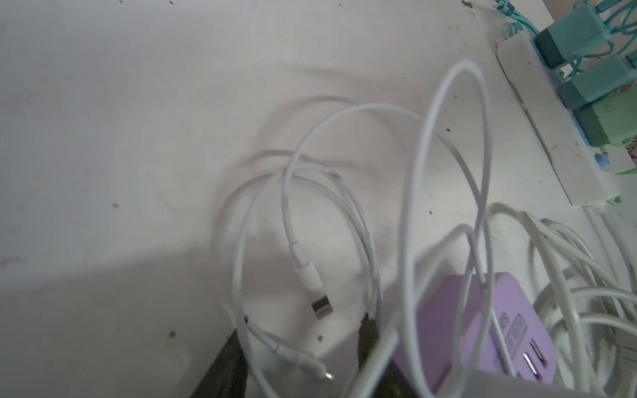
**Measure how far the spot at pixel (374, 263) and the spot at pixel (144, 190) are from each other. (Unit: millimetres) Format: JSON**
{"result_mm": 111}

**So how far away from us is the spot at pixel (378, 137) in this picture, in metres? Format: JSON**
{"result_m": 0.172}

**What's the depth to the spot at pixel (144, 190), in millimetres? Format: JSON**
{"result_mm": 96}

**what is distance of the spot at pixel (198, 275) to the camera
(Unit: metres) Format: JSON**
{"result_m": 0.098}

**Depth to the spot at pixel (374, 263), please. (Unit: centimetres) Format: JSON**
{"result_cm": 14.0}

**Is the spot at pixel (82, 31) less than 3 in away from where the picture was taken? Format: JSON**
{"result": false}

